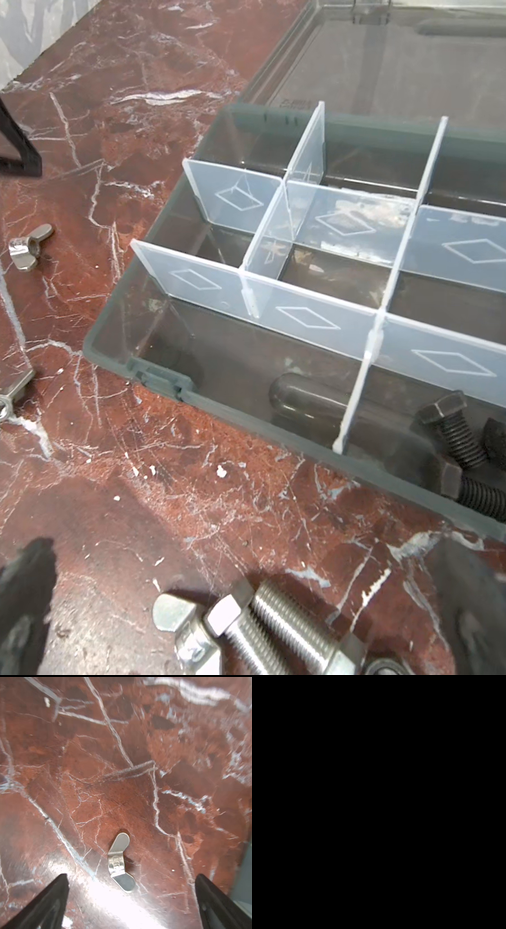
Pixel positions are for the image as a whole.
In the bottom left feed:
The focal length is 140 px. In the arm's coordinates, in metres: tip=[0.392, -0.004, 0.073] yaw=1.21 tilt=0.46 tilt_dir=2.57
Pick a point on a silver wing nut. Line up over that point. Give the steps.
Silver wing nut: pixel (120, 862)
Going straight down, the gripper lands at: (125, 850)
Error right in the picture: about -0.006 m
Error up in the picture: about -0.008 m
Picture right, in the arm's axes = (cos(yaw), sin(yaw)) = (cos(1.21), sin(1.21)) = (0.353, 0.936)
Picture up, in the arm's axes = (-sin(yaw), cos(yaw)) = (-0.936, 0.353)
Move = error right * picture right + error up * picture up = -0.006 * (0.353, 0.936) + (-0.008) * (-0.936, 0.353) = (0.005, -0.008) m
Goal = tip + move = (0.392, -0.004) + (0.005, -0.008) = (0.397, -0.012) m
Length of the move = sqrt(0.005^2 + (-0.008)^2) = 0.009 m
Lined up before moving (within 0.02 m)? 0.009 < 0.02, so yes
